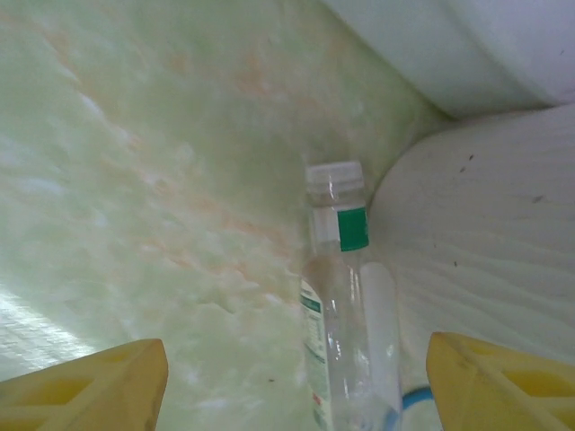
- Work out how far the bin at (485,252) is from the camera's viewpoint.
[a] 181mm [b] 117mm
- a
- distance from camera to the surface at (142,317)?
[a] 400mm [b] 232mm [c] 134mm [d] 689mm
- b
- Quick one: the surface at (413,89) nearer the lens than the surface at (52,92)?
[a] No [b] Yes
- a
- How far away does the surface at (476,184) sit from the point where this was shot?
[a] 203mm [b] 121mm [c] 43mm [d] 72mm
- a
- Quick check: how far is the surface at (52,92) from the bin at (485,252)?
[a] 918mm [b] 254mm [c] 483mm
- b
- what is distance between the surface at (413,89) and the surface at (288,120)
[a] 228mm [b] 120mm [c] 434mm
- b
